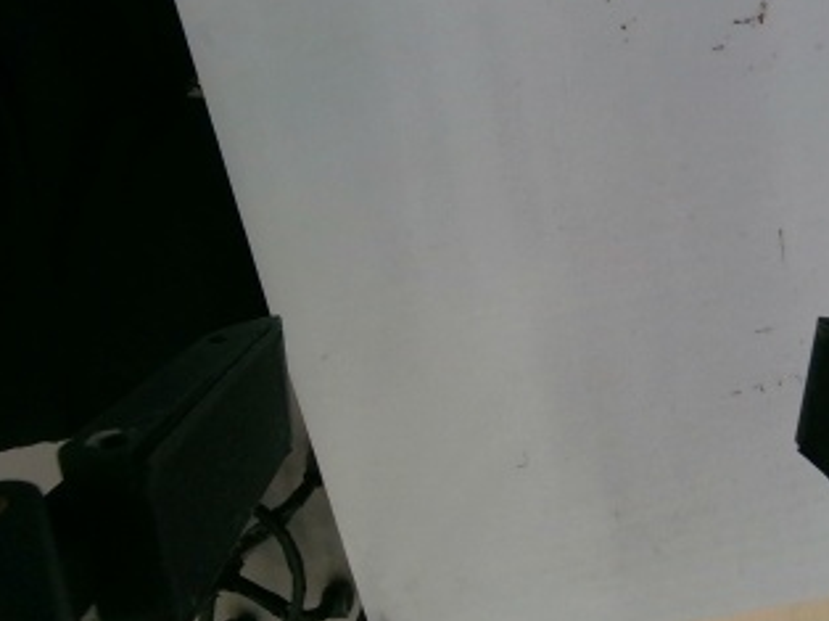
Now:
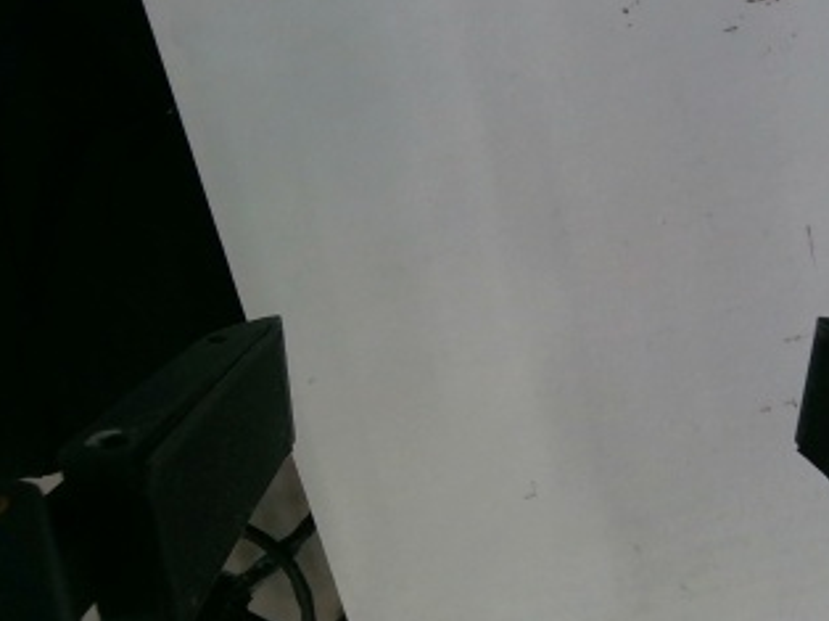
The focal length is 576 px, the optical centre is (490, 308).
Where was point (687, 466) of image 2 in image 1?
[664, 442]
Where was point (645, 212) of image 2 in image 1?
[635, 212]
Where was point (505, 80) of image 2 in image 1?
[511, 86]
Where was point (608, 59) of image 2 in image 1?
[606, 70]
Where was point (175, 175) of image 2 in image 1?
[190, 157]
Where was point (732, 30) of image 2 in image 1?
[720, 48]
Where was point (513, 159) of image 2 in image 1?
[516, 160]
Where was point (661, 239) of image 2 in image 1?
[648, 236]
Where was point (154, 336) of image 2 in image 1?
[169, 311]
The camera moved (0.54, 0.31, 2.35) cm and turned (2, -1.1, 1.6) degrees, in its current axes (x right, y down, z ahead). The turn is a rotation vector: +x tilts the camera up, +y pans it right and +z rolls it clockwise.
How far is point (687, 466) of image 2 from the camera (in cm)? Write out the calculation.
Same point in image 1: (664, 442)
Lens distortion: small
Corrected for the turn = (664, 442) rotated by (-2, 1.1, -1.6) degrees = (682, 459)
Disparity in y = 459 − 466 = -7 px, too small to triangulate
Estimated depth ≈ 24.5 cm
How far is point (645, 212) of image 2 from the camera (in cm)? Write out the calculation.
Same point in image 1: (635, 212)
Lens distortion: small
Corrected for the turn = (635, 212) rotated by (-2, 1.1, -1.6) degrees = (644, 228)
Disparity in y = 228 − 212 = 16 px
Pixels from centre = 228 − 308 = -80 px
Depth = (focal length × move down − pixels from centre × move ahead) ÷ disparity = (576 × 0.31 − (-80) × 2.35) ÷ 16 = (178.56 − (-188)) ÷ 16 = 366.56 ÷ 16 = 22.9 cm
